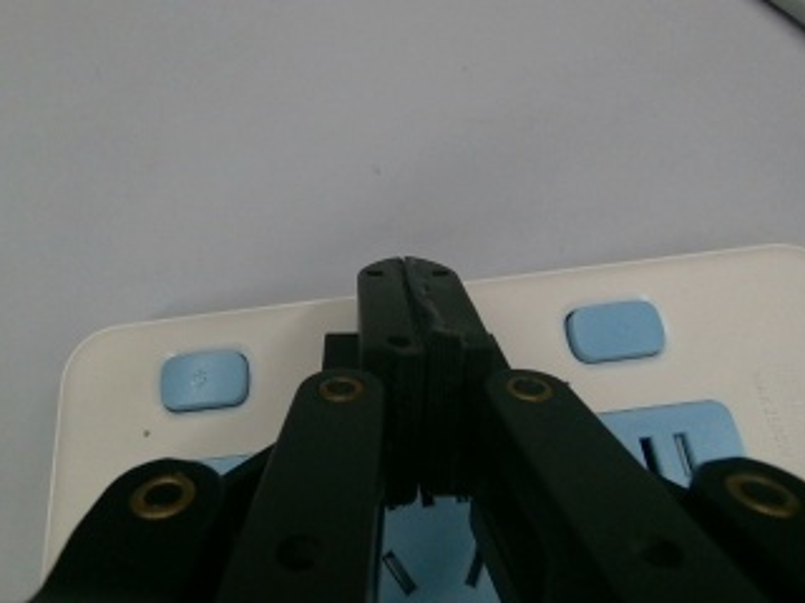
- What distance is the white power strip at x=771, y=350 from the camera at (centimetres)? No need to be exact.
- 11 centimetres
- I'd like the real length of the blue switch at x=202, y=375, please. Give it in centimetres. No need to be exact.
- 2 centimetres
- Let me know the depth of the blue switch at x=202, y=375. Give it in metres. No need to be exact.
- 0.11 metres
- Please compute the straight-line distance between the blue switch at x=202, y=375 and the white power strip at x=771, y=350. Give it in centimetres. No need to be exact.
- 11 centimetres
